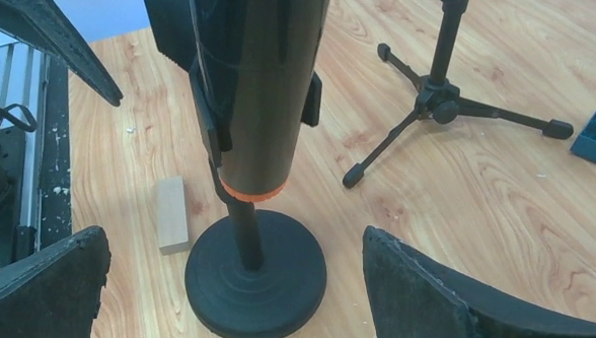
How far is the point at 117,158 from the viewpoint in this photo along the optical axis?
1.421ft

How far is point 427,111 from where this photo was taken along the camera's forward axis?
1.399 feet

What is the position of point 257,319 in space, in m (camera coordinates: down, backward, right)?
(0.106, -0.303, -0.029)

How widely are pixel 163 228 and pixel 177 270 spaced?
1.50 inches

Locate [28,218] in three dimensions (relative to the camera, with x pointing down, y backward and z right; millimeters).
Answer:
(47, -382, -254)

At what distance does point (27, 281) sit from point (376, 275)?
0.308ft

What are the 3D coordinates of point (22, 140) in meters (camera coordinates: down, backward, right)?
(-0.031, -0.443, -0.300)

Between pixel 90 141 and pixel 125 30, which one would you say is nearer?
pixel 90 141

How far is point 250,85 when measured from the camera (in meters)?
0.131

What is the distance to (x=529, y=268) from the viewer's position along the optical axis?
34.2 centimetres

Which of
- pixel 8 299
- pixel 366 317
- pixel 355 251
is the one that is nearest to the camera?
pixel 8 299

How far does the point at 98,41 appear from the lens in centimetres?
59.2

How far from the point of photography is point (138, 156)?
43.4 centimetres

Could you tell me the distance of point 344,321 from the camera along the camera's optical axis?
1.033ft

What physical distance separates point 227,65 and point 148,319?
0.843ft

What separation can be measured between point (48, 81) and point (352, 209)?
0.450m

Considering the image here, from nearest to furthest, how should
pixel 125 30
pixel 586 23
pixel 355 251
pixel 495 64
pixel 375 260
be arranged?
pixel 375 260 → pixel 355 251 → pixel 495 64 → pixel 586 23 → pixel 125 30

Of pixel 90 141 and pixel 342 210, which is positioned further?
pixel 90 141

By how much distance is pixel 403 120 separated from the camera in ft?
1.370

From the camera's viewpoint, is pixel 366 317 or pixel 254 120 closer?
pixel 254 120

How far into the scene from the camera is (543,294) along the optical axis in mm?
327

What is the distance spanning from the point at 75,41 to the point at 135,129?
0.347 meters
